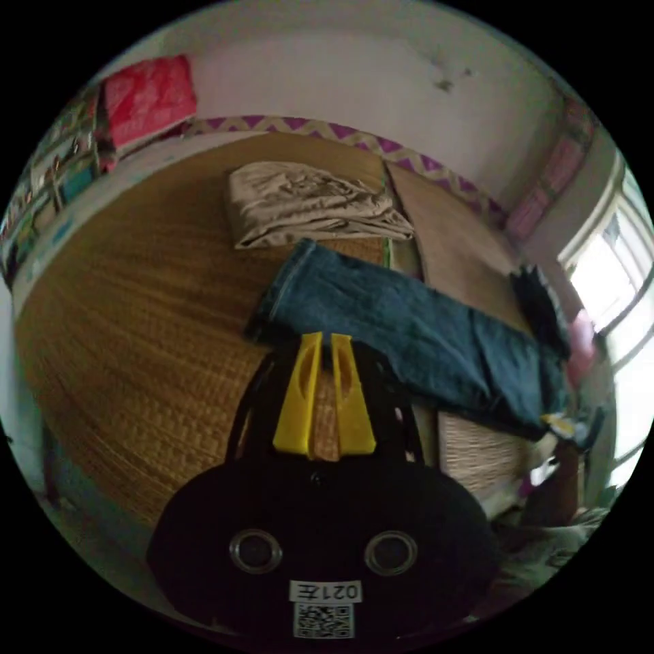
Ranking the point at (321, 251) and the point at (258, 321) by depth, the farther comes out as the point at (321, 251).
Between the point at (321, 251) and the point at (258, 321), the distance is 17.0 centimeters.
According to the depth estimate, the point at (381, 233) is 44.4 centimeters from the camera.
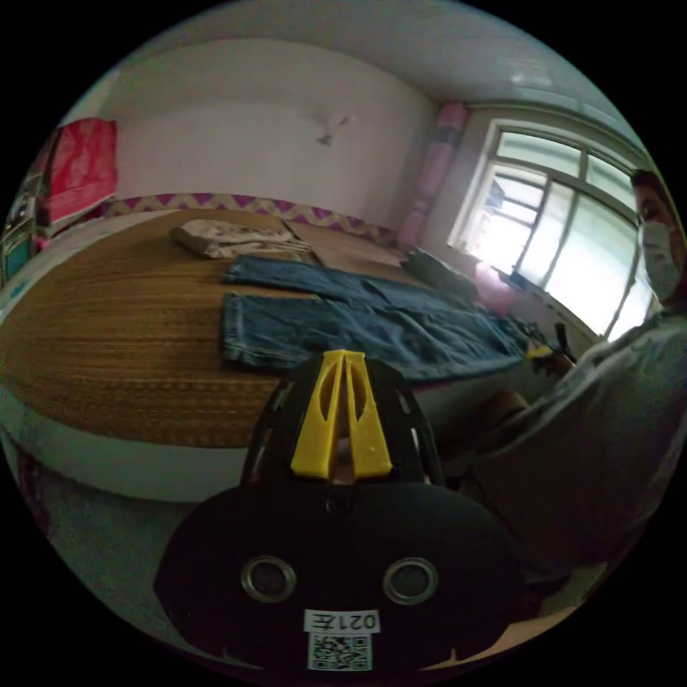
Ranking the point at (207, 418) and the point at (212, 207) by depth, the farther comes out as the point at (212, 207).
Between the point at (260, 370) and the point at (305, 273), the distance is 39.2 centimeters.
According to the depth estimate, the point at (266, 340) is 27.4 centimeters from the camera.
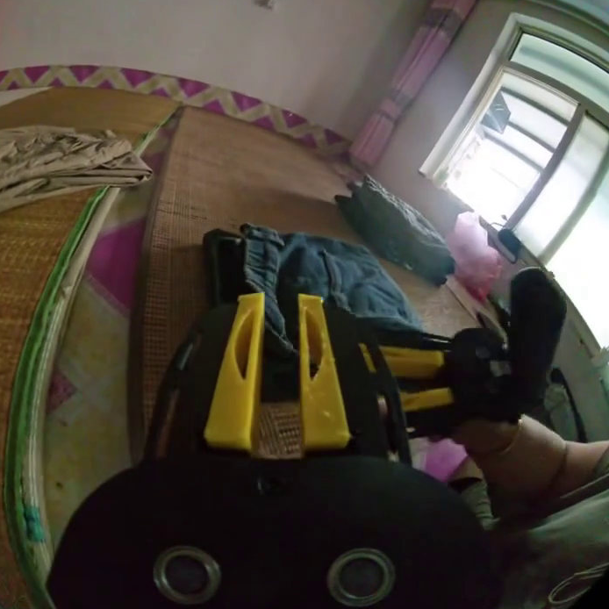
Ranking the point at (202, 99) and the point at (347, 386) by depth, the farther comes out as the point at (202, 99).
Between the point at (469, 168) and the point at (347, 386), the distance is 221.8 centimeters.
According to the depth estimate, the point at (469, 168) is 151.8 centimeters from the camera.
